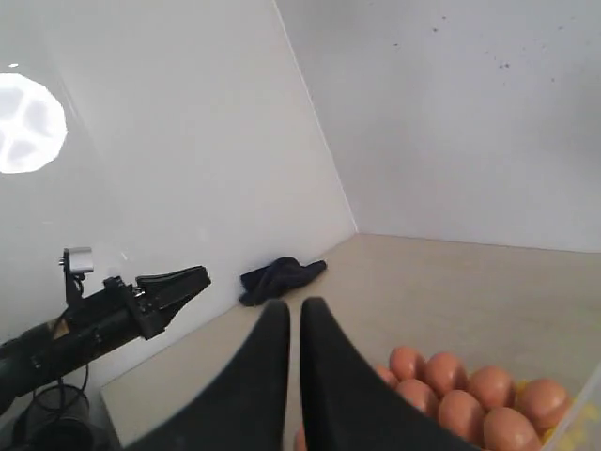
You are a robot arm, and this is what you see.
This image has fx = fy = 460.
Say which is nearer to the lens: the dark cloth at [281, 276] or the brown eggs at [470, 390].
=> The brown eggs
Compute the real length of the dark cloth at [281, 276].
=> About 193 millimetres
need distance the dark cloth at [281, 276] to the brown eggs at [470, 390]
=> About 612 millimetres
